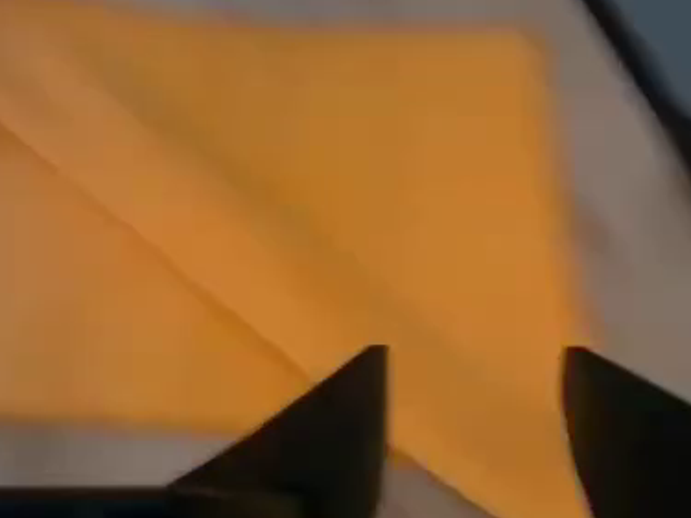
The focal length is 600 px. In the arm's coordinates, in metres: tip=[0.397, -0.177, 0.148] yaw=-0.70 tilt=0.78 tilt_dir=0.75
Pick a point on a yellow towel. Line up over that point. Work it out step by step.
Yellow towel: pixel (196, 203)
Spot straight below the gripper: (418, 474)
Gap right in the picture ≈ -0.104 m
Gap up in the picture ≈ 0.115 m
Picture right, in the arm's axes = (cos(yaw), sin(yaw)) = (cos(-0.70), sin(-0.70)) = (0.765, -0.644)
Picture up, in the arm's axes = (-sin(yaw), cos(yaw)) = (0.644, 0.765)
Move = gap right * picture right + gap up * picture up = -0.104 * (0.765, -0.644) + 0.115 * (0.644, 0.765) = (-0.005, 0.155) m
New position = tip + move = (0.397, -0.177) + (-0.005, 0.155) = (0.392, -0.022) m
Distance to move = sqrt((-0.005)^2 + 0.155^2) = 0.155 m
Lined up already (within 0.02 m)? 0.155 >= 0.02, so no
